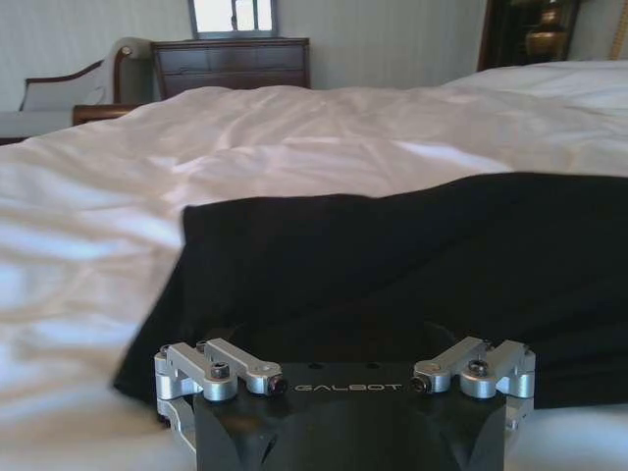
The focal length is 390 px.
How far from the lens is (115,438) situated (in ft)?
0.524

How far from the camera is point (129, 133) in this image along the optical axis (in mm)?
616

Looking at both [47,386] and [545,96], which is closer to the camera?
[47,386]

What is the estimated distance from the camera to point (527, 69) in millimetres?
1225

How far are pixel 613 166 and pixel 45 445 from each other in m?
0.582

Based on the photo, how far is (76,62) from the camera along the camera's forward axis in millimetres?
3132

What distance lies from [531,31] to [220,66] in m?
2.069

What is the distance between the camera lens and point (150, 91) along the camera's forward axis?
118.79 inches

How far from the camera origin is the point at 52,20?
9.842 feet

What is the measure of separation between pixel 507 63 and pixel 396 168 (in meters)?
3.499

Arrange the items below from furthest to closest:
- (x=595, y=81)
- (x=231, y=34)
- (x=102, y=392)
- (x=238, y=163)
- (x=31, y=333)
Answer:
(x=231, y=34), (x=595, y=81), (x=238, y=163), (x=31, y=333), (x=102, y=392)

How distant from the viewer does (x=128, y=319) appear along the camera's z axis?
0.218 m

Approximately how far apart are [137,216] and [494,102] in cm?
87.6

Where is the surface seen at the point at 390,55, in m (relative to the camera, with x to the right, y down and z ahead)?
(0.645, -1.621, 3.357)

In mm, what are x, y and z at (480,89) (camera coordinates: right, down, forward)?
(502, -464, 1176)

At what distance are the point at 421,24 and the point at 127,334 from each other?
374.5 cm

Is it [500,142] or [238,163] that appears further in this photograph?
[500,142]

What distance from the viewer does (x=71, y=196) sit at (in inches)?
13.76

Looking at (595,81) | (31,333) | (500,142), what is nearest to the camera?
(31,333)

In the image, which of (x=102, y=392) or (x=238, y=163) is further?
(x=238, y=163)

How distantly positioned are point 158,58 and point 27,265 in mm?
3024

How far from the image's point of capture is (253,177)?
1.374 feet

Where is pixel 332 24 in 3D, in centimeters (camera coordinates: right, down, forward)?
(13.6, -181.7, 321.6)
